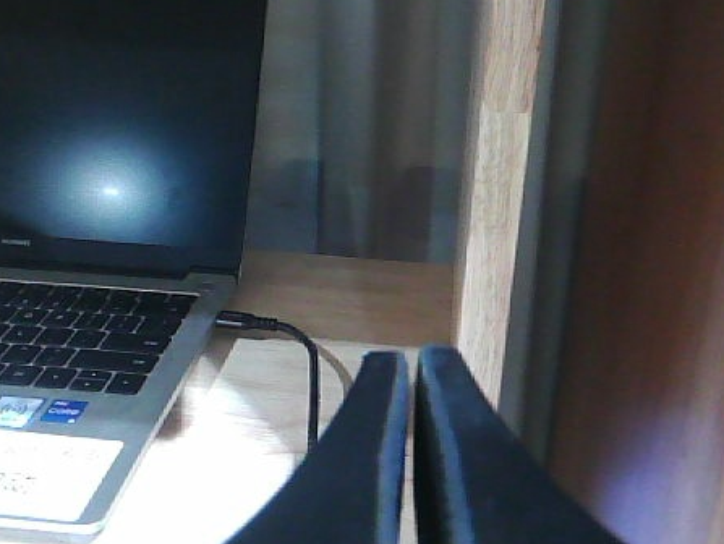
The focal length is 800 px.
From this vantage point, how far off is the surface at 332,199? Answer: 703 millimeters.
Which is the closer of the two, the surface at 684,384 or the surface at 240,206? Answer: The surface at 684,384.
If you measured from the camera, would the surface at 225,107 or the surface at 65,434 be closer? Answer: The surface at 65,434.
